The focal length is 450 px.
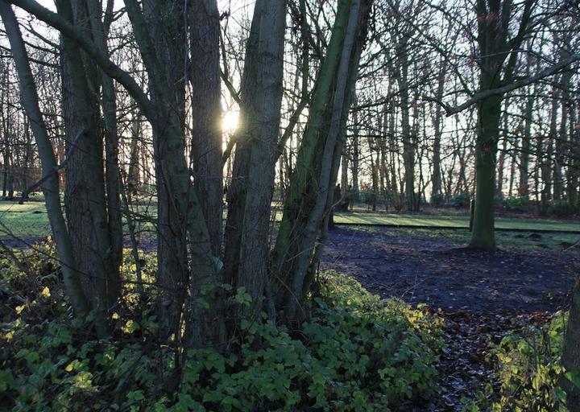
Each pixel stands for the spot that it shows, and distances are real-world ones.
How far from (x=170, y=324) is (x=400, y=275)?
7061 millimetres

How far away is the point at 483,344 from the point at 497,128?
8145 mm

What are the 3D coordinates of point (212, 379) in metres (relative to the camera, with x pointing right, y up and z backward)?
(-0.60, -1.35, -3.51)

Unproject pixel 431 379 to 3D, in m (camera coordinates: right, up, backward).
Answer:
(1.36, -1.67, -4.35)

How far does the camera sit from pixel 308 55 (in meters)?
5.31

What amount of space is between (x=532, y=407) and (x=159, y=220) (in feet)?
11.1

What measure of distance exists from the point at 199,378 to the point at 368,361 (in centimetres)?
158

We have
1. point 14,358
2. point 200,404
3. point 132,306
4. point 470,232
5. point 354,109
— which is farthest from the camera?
point 470,232

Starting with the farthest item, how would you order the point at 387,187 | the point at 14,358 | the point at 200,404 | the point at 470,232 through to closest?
the point at 387,187 > the point at 470,232 > the point at 14,358 > the point at 200,404

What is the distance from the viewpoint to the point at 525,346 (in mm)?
3869

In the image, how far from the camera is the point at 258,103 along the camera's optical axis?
13.6 ft

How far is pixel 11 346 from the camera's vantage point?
11.9ft

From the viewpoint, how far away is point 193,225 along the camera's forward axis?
11.7 feet

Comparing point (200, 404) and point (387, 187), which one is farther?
point (387, 187)

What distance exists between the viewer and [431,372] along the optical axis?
13.8ft

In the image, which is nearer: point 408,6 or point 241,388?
point 241,388

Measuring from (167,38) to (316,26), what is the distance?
197 centimetres

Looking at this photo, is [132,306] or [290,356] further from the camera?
[132,306]

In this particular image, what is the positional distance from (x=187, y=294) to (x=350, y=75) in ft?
9.52

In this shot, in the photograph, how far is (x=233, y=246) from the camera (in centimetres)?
440

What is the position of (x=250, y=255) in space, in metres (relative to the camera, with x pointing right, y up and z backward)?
(-0.36, -0.45, -4.15)

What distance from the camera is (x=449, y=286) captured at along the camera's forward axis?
29.8 ft

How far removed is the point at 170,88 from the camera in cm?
349
